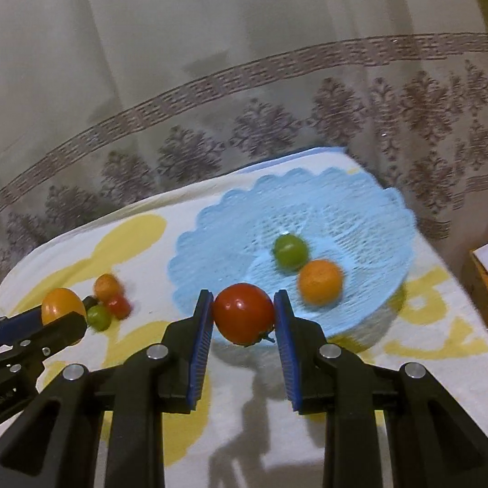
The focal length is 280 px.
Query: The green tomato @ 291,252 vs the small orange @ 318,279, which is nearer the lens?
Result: The small orange is closer.
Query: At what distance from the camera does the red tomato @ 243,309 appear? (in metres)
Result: 0.112 metres, roughly.
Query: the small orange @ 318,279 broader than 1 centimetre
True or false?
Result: True.
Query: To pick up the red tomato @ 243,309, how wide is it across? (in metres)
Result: Close to 0.026 metres.
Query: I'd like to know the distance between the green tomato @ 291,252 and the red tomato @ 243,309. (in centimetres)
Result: roughly 14.4 centimetres
